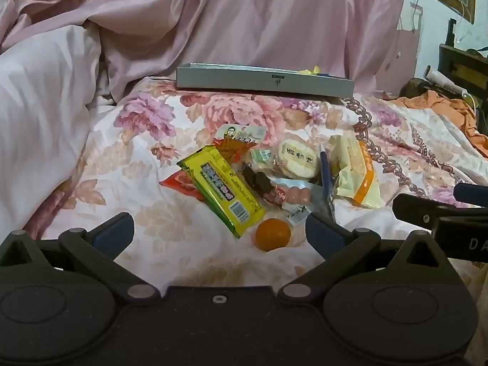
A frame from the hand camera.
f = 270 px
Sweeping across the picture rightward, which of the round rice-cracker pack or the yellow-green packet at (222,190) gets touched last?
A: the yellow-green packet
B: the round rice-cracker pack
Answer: B
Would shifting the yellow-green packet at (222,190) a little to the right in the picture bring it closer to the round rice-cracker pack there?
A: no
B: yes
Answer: B
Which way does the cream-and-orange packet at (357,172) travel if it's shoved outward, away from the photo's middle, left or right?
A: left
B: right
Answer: B
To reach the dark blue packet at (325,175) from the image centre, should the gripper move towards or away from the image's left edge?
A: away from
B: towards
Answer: A
